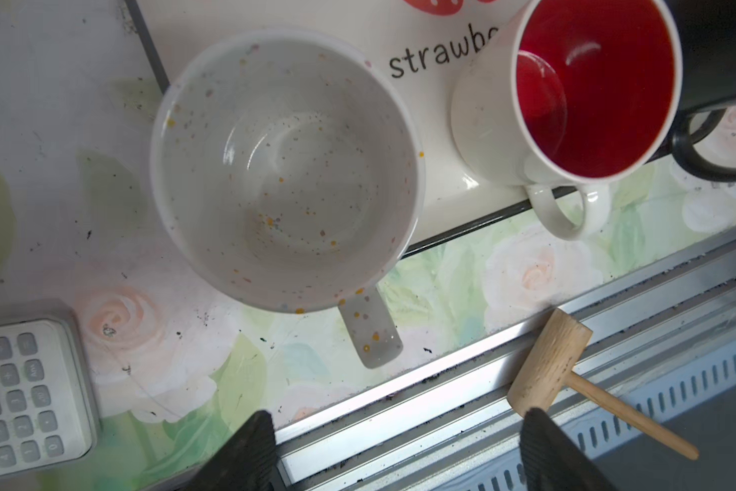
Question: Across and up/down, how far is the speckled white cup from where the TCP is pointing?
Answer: 63 millimeters left and 31 millimeters up

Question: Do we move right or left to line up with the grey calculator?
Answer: left

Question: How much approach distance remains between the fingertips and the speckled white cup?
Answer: 137 millimeters

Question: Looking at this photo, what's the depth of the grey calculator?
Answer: 181 millimeters

